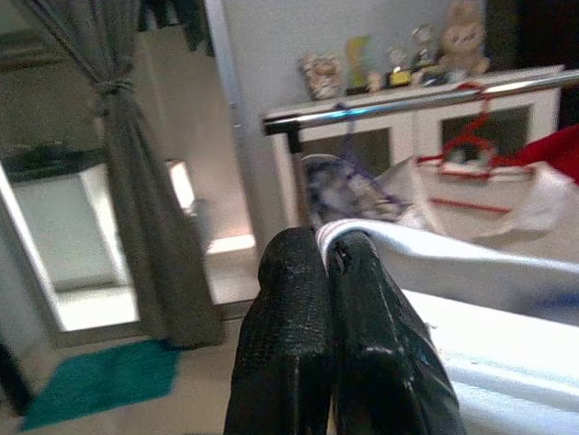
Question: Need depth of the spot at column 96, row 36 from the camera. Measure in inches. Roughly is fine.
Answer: Approx. 41 in

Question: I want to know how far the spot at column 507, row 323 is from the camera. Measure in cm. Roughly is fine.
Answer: Approx. 9 cm

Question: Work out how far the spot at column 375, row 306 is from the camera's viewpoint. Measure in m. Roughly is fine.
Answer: Approx. 0.06 m

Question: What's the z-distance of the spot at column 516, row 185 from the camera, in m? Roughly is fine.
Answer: Approx. 0.50 m

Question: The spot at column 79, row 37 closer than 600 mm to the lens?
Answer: No

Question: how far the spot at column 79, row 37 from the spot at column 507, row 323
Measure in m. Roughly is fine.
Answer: Approx. 1.24 m

